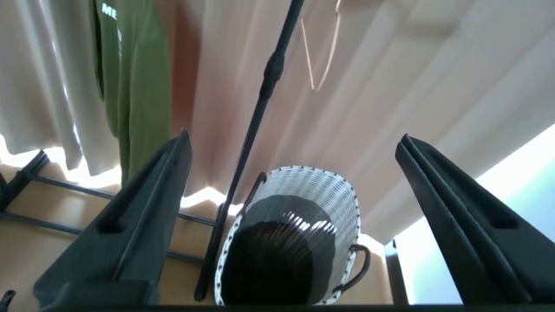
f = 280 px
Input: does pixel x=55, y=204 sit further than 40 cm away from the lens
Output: Yep
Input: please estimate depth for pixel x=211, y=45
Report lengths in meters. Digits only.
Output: 0.716
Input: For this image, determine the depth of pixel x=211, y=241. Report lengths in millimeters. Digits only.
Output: 1027
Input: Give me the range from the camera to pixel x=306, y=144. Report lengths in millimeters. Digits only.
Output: 971
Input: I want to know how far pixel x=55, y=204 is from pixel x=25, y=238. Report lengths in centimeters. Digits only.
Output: 12.8
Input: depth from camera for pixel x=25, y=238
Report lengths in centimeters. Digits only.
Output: 88.5
